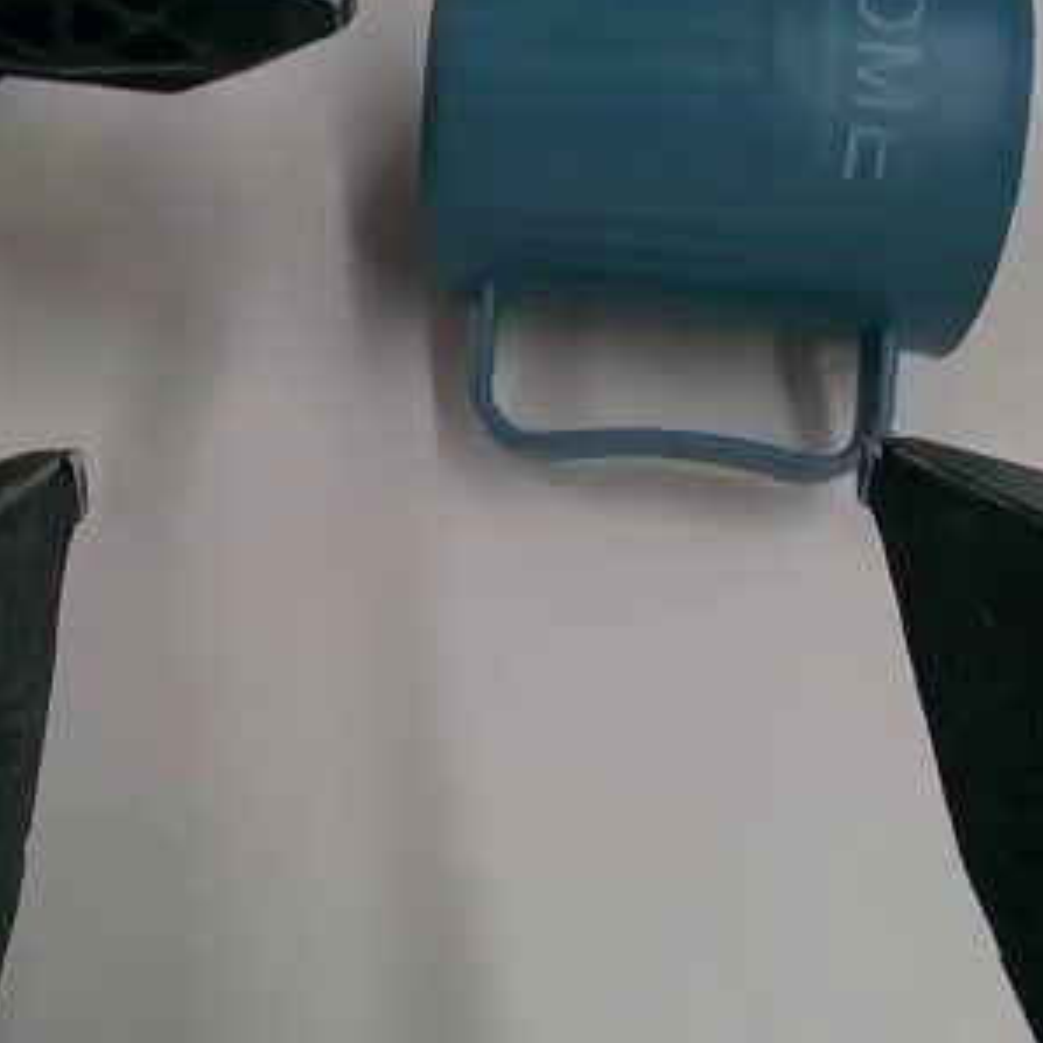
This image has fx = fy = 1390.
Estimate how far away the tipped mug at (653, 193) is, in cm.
22.1
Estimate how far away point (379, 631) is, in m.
0.238
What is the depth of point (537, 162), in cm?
22.3
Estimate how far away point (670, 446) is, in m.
0.242
